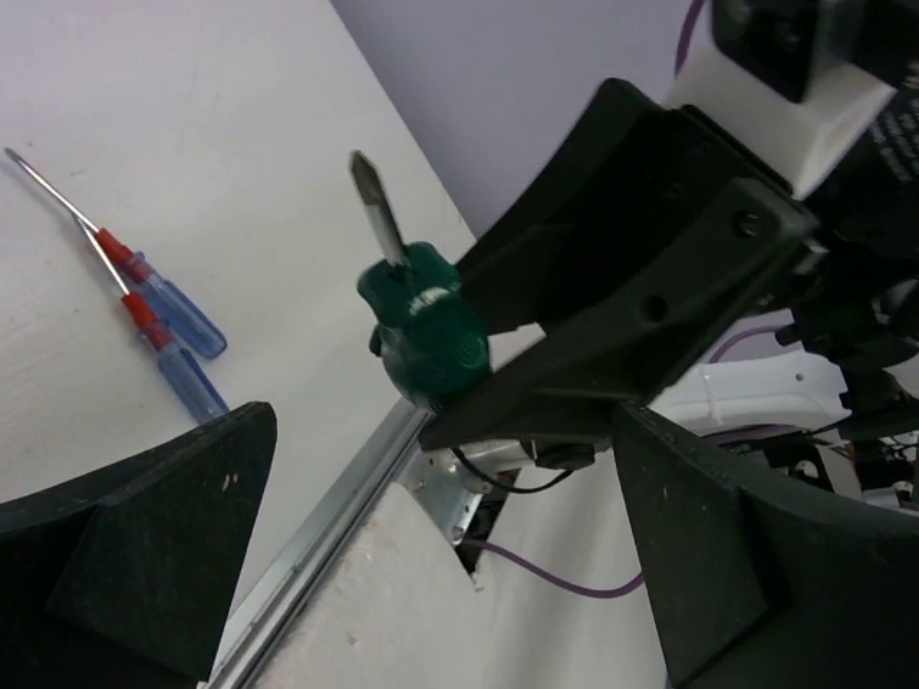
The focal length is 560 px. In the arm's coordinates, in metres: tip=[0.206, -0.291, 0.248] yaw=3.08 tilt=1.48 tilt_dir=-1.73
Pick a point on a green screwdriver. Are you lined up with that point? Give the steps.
Green screwdriver: at (435, 355)
Spot straight below the gripper: (85, 550)
Gap right in the image ≈ 0.001 m
Gap up in the image ≈ 0.020 m
Image right, in the arm's axes = (cos(yaw), sin(yaw)) = (cos(3.08), sin(3.08)) = (-0.998, 0.062)
Image up, in the arm's axes = (-sin(yaw), cos(yaw)) = (-0.062, -0.998)
Move = gap right * image right + gap up * image up = 0.001 * (-0.998, 0.062) + 0.020 * (-0.062, -0.998) = (-0.002, -0.020) m
New position = tip + move = (0.206, -0.291) + (-0.002, -0.020) = (0.204, -0.311) m
Length of the move = sqrt((-0.002)^2 + (-0.020)^2) = 0.02010 m
Lined up (within 0.02 m)? 0.02010 >= 0.02, so no
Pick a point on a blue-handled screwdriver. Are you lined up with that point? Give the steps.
Blue-handled screwdriver: at (174, 307)
Spot straight below the gripper: (85, 550)
Gap right in the image ≈ 0.000 m
Gap up in the image ≈ 0.151 m
Image right, in the arm's axes = (cos(yaw), sin(yaw)) = (cos(3.08), sin(3.08)) = (-0.998, 0.062)
Image up, in the arm's axes = (-sin(yaw), cos(yaw)) = (-0.062, -0.998)
Move = gap right * image right + gap up * image up = 0.000 * (-0.998, 0.062) + 0.151 * (-0.062, -0.998) = (-0.009, -0.151) m
New position = tip + move = (0.206, -0.291) + (-0.009, -0.151) = (0.197, -0.442) m
Length of the move = sqrt((-0.009)^2 + (-0.151)^2) = 0.151 m
Lined up (within 0.02 m)? 0.151 >= 0.02, so no
